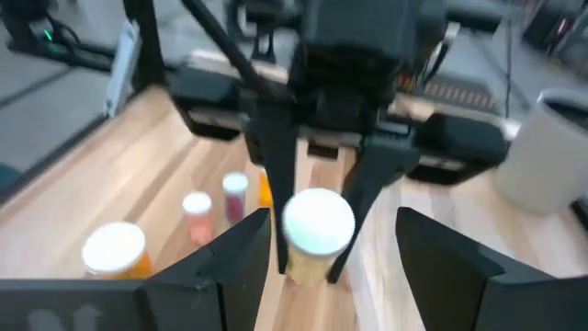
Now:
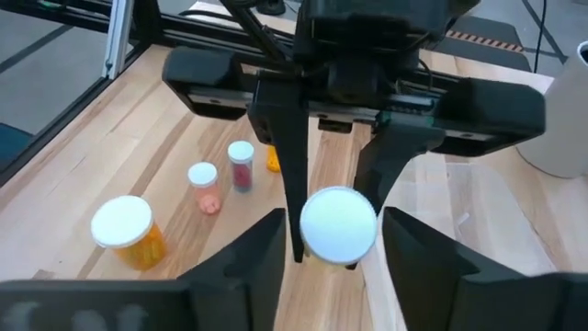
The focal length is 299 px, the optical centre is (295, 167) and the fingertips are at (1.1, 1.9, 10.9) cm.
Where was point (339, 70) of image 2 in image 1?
[327, 95]
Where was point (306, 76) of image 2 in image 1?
[297, 102]
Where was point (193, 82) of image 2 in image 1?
[196, 98]
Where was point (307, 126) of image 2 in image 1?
[295, 145]
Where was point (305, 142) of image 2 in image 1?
[293, 160]
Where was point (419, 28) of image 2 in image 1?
[393, 57]
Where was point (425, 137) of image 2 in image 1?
[402, 158]
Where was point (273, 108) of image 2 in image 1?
[266, 128]
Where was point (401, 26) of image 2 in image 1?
[379, 55]
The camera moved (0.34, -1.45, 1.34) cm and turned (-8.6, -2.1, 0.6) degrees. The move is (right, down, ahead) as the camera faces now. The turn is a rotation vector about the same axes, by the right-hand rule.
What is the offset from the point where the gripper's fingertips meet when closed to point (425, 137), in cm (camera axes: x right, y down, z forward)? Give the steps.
Match in image 1: (402, 158)
Lens distortion: small
Without the rotation = (402, 158) rotated by (8.6, 2.1, -0.6) degrees = (416, 111)
Shift in y = 111 − 137 = -26 px
Pixels from centre = 111 − 167 = -56 px
Depth = (focal length × move down − pixels from centre × move ahead) ÷ shift = (299 × (-1.45) − (-56) × 1.34) ÷ (-26) = (-433.55 − (-75.04)) ÷ (-26) = -358.51 ÷ (-26) = 13.8 cm
Right of the camera = (x − centre x) × depth ÷ focal length = (425 − 295) × 13.8 ÷ 299 = 6.0 cm
Down from the camera = (y − centre y) × depth ÷ focal length = (137 − 167) × 13.8 ÷ 299 = -1.4 cm
Offset = (right, down, depth) − fingertips = (6.0, -1.4, 13.8) − (1.1, 1.9, 10.9) = (4.9, -3.3, 2.9) cm
Between the fingers? no
